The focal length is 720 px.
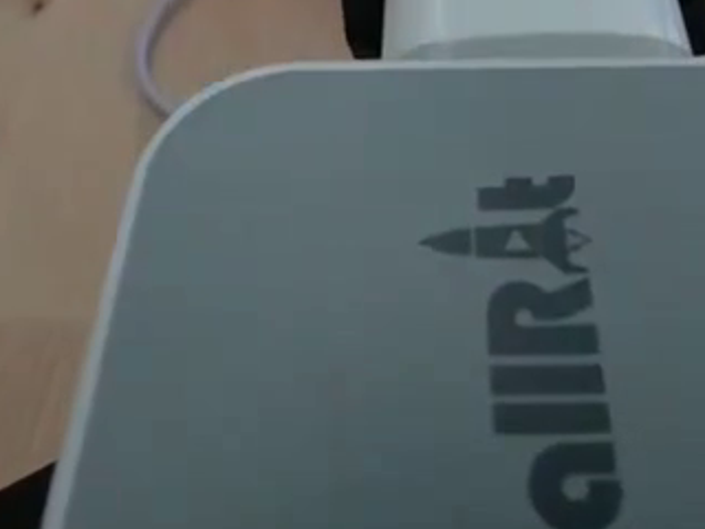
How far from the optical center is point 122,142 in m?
0.25

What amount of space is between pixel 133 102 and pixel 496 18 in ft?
0.67

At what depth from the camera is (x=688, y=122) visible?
61 millimetres

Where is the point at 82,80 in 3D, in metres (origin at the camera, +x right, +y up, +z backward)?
(-0.098, 0.067, -0.265)

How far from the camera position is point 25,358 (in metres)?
0.21

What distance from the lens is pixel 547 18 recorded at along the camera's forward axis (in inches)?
3.15

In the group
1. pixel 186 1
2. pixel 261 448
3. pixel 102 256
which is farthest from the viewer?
pixel 186 1

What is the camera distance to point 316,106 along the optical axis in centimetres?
6.6

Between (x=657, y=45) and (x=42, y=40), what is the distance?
0.26 metres

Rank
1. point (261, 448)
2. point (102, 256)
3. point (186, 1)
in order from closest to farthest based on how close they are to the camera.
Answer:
point (261, 448) → point (102, 256) → point (186, 1)

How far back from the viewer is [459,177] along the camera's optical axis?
0.06m

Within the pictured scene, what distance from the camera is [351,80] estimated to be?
68mm

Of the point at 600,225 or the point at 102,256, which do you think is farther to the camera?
the point at 102,256

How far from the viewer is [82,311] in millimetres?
216

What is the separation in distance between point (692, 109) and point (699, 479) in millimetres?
34

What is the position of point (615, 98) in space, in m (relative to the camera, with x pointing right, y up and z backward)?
(0.024, 0.015, -0.063)

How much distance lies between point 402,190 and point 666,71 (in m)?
0.03

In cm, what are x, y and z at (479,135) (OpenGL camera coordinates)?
(1.1, 1.1, -6.2)

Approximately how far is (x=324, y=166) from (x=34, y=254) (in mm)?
191

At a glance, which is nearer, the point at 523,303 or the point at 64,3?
the point at 523,303

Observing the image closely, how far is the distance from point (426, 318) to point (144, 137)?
0.712ft

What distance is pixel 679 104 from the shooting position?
0.06 m
